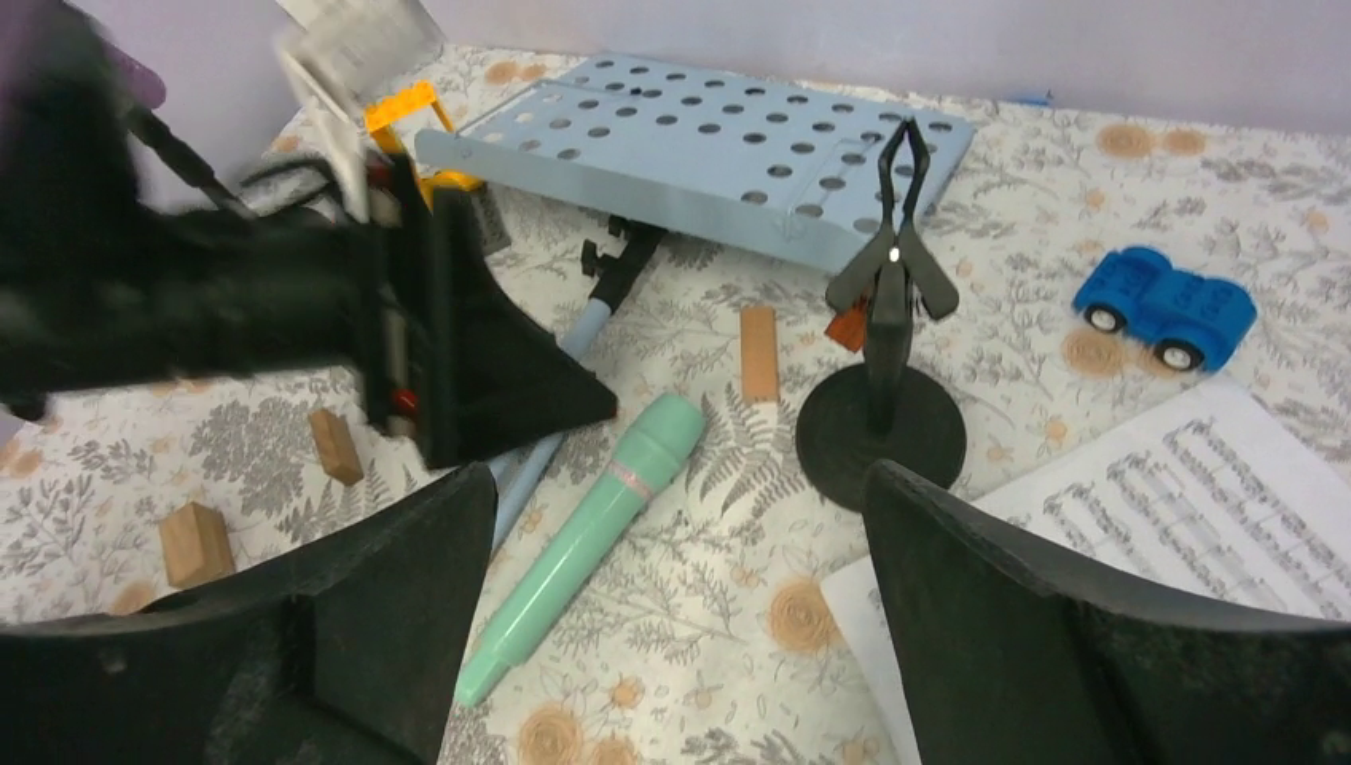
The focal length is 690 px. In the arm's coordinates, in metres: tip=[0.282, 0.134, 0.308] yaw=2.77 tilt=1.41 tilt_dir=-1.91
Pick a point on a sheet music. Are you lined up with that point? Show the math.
Sheet music: pixel (1198, 501)
Going straight down, the gripper lands at: (795, 675)
Gap right in the image ≈ 0.245 m
Gap up in the image ≈ 0.088 m
Image right, in the arm's axes = (cos(yaw), sin(yaw)) = (cos(2.77), sin(2.77)) = (-0.932, 0.363)
Image up, in the arm's axes = (-sin(yaw), cos(yaw)) = (-0.363, -0.932)
Move = gap right × image right + gap up × image up = 0.245 × (-0.932, 0.363) + 0.088 × (-0.363, -0.932) = (-0.260, 0.007) m
Goal = tip + move = (0.282, 0.134) + (-0.260, 0.007) = (0.022, 0.141) m
Length of the move = √((-0.260)² + 0.007²) = 0.260 m
Lined up (within 0.02 m)? 0.260 ≥ 0.02, so no
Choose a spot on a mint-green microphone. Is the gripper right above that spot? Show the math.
Mint-green microphone: pixel (653, 447)
Going straight down, the gripper lands at: (795, 675)
Gap right in the image ≈ -0.078 m
Gap up in the image ≈ 0.136 m
Image right, in the arm's axes = (cos(yaw), sin(yaw)) = (cos(2.77), sin(2.77)) = (-0.932, 0.363)
Image up, in the arm's axes = (-sin(yaw), cos(yaw)) = (-0.363, -0.932)
Move = gap right × image right + gap up × image up = -0.078 × (-0.932, 0.363) + 0.136 × (-0.363, -0.932) = (0.023, -0.155) m
Goal = tip + move = (0.282, 0.134) + (0.023, -0.155) = (0.305, -0.021) m
Length of the move = √(0.023² + (-0.155)²) = 0.157 m
Lined up (within 0.02 m)? 0.157 ≥ 0.02, so no
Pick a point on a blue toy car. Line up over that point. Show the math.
Blue toy car: pixel (1184, 311)
Going straight down, the gripper lands at: (795, 675)
Gap right in the image ≈ 0.261 m
Gap up in the image ≈ 0.198 m
Image right, in the arm's axes = (cos(yaw), sin(yaw)) = (cos(2.77), sin(2.77)) = (-0.932, 0.363)
Image up, in the arm's axes = (-sin(yaw), cos(yaw)) = (-0.363, -0.932)
Move = gap right × image right + gap up × image up = 0.261 × (-0.932, 0.363) + 0.198 × (-0.363, -0.932) = (-0.315, -0.090) m
Goal = tip + move = (0.282, 0.134) + (-0.315, -0.090) = (-0.033, 0.044) m
Length of the move = √((-0.315)² + (-0.090)²) = 0.328 m
Lined up before the move (within 0.02 m)? 0.328 ≥ 0.02, so no
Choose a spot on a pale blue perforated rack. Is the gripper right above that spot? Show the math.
Pale blue perforated rack: pixel (728, 158)
Going straight down, the gripper lands at: (795, 675)
Gap right in the image ≈ -0.017 m
Gap up in the image ≈ 0.377 m
Image right, in the arm's axes = (cos(yaw), sin(yaw)) = (cos(2.77), sin(2.77)) = (-0.932, 0.363)
Image up, in the arm's axes = (-sin(yaw), cos(yaw)) = (-0.363, -0.932)
Move = gap right × image right + gap up × image up = -0.017 × (-0.932, 0.363) + 0.377 × (-0.363, -0.932) = (-0.121, -0.358) m
Goal = tip + move = (0.282, 0.134) + (-0.121, -0.358) = (0.161, -0.224) m
Length of the move = √((-0.121)² + (-0.358)²) = 0.378 m
Lined up (within 0.02 m)? 0.378 ≥ 0.02, so no
